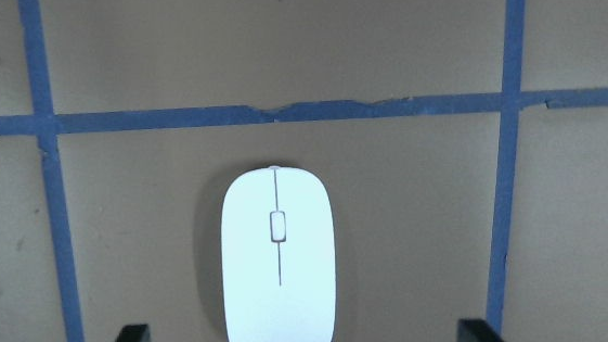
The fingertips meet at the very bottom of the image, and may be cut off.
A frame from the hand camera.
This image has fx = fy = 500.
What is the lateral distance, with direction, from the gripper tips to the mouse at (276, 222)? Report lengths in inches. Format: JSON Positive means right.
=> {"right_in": -0.2}
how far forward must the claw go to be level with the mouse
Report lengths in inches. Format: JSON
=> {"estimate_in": 3.5}
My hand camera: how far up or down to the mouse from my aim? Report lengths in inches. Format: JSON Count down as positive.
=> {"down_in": -0.5}
